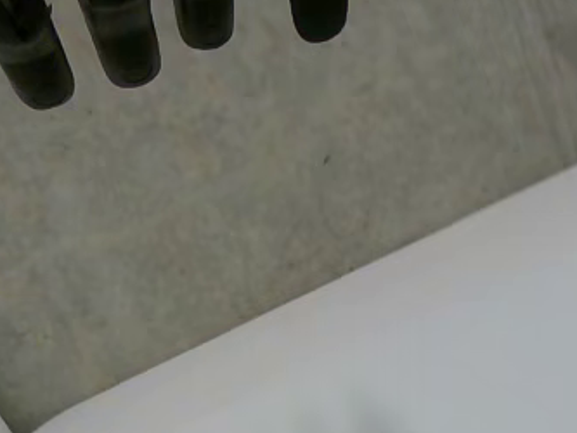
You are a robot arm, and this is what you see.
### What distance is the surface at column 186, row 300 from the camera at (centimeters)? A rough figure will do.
61 centimeters.

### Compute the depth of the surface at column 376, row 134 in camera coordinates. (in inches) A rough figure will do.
24 inches.

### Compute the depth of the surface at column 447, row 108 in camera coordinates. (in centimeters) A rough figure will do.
60 centimeters.

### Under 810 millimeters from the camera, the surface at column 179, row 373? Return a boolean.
True

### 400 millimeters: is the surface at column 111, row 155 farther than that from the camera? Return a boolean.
True

